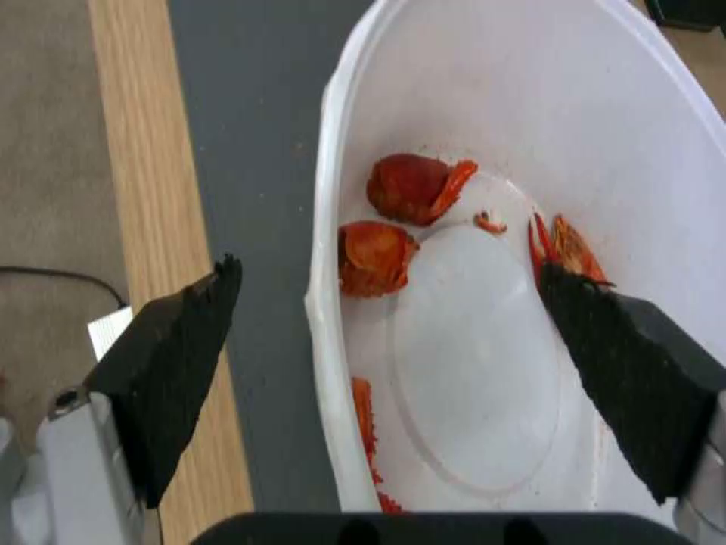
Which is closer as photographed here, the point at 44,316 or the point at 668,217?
the point at 668,217

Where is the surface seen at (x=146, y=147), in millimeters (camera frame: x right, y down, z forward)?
(-103, -44, 173)

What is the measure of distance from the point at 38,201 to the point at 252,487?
95.1 centimetres

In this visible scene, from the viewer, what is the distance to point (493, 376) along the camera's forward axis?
20.8 centimetres

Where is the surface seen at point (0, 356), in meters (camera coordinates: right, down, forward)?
(-0.722, 0.128, 0.722)

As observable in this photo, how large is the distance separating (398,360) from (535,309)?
3.90 inches

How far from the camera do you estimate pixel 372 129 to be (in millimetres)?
180

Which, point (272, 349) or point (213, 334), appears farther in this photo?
point (272, 349)

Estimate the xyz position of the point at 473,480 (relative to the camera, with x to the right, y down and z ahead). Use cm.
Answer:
(5.6, 8.1, 18.8)

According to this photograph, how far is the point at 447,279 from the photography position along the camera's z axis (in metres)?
0.21

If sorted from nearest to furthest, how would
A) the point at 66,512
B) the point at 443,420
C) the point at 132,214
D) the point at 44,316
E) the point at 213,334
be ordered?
the point at 66,512 < the point at 213,334 < the point at 132,214 < the point at 443,420 < the point at 44,316

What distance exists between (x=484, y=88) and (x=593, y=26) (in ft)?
0.18

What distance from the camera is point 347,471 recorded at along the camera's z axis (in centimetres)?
8.3

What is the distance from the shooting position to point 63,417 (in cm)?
6.3

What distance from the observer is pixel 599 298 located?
0.10 metres

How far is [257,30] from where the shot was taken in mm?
210

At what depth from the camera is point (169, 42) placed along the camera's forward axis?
0.19m

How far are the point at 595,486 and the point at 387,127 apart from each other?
196mm

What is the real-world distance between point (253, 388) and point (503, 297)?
0.490 ft

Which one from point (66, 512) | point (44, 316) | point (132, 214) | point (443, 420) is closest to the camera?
point (66, 512)

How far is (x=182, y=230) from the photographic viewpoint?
0.556ft

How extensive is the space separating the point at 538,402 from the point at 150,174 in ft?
0.74
